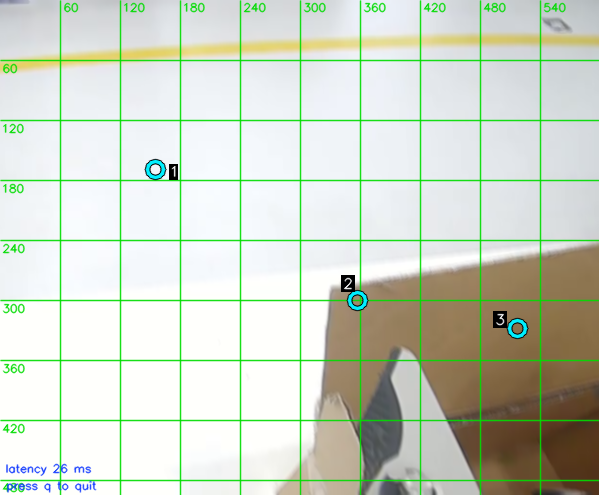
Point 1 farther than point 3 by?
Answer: 1278 mm
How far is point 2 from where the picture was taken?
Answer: 289 mm
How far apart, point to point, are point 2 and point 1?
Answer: 1472 mm
